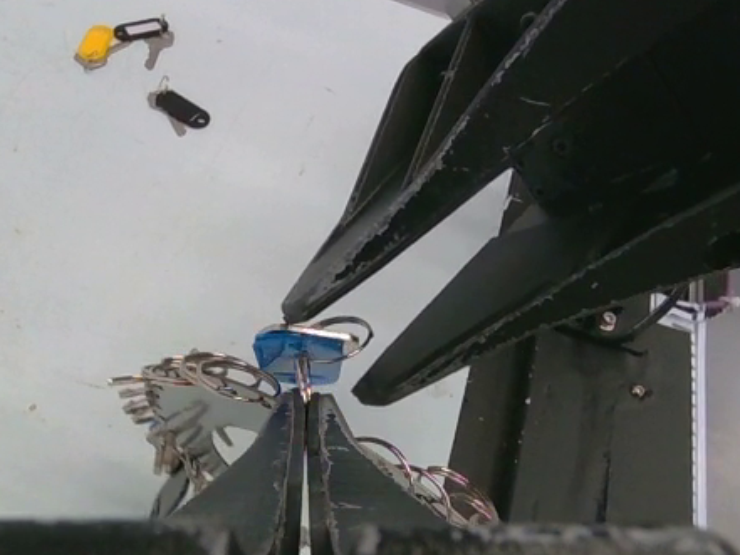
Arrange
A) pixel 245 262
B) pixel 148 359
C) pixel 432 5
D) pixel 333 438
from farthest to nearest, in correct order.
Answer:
1. pixel 432 5
2. pixel 245 262
3. pixel 148 359
4. pixel 333 438

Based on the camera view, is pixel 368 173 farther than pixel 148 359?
No

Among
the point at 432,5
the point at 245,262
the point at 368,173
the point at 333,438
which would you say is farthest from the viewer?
the point at 432,5

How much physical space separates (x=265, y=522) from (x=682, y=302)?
1.747ft

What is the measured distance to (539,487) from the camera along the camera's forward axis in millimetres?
416

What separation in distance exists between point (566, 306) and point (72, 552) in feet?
0.42

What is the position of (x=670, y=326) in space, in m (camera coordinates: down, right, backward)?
(0.038, 0.230, -0.522)

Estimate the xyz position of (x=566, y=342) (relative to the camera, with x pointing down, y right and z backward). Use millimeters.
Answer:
(48, 142, -488)

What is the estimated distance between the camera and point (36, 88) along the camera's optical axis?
52.1 centimetres

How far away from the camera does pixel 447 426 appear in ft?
1.41

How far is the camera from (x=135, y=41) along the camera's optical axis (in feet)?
1.90

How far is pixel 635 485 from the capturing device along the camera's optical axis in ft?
1.42

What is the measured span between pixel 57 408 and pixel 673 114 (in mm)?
361

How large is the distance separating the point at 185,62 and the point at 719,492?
532 mm

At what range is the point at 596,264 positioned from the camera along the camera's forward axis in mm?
139

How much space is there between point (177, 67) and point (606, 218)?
1.663ft

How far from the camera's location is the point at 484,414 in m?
0.45

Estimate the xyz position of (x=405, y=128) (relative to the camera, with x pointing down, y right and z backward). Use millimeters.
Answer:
(-39, 9, -178)

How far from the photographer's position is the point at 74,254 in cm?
44.0

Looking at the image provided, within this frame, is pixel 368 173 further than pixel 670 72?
Yes

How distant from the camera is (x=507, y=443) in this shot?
0.44 meters

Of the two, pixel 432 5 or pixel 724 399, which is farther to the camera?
pixel 432 5

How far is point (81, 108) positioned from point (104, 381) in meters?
0.25
